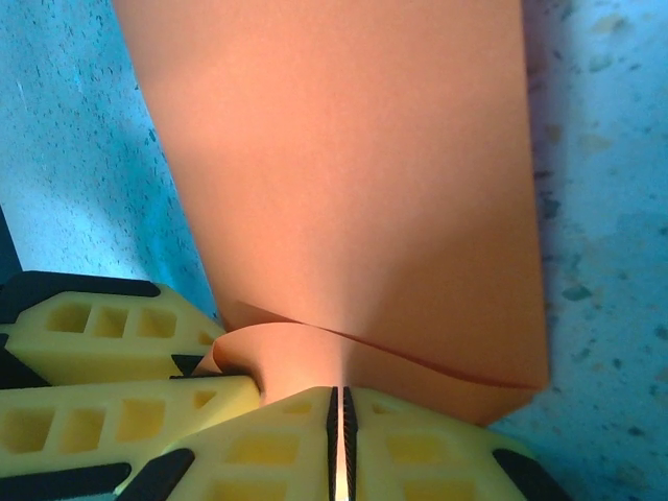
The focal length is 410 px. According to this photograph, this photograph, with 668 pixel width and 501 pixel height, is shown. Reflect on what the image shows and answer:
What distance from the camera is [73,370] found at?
0.356ft

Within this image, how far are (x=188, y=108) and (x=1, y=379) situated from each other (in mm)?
86

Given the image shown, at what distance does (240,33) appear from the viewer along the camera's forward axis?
8.3 cm

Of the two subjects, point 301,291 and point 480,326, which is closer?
point 480,326

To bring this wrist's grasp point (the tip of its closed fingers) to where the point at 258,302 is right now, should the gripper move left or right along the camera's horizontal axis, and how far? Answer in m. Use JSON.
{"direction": "left", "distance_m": 0.022}

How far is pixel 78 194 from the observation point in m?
0.222

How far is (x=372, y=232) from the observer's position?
2.91 inches

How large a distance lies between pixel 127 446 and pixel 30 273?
0.201 feet

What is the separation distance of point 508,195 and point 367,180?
0.080 feet

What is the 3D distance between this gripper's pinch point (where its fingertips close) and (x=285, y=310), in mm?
27

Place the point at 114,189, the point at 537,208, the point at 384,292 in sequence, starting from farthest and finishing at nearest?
the point at 114,189 → the point at 384,292 → the point at 537,208

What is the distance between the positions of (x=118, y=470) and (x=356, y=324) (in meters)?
0.061

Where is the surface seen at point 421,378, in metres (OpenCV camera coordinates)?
(0.016, 0.023, 0.076)

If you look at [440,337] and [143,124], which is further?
[143,124]

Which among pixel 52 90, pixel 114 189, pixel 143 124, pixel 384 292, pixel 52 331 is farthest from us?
pixel 52 90

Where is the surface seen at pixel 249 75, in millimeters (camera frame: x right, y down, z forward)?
(-18, -37, 85)

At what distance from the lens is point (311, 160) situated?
7.9 cm

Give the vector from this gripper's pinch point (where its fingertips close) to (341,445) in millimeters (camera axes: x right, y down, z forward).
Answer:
(0, 8, -1)

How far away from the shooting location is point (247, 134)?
9.1 cm

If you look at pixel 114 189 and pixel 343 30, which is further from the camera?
pixel 114 189

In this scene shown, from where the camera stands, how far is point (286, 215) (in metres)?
0.090

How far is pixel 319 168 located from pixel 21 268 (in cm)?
64.2

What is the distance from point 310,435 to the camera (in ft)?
0.219

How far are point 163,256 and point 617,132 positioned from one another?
14.8 cm

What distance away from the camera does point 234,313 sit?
0.406ft

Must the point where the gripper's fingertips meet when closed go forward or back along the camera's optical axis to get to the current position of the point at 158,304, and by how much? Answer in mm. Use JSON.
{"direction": "forward", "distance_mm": 29}

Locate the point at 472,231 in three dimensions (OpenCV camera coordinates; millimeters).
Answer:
(20, -3, 60)
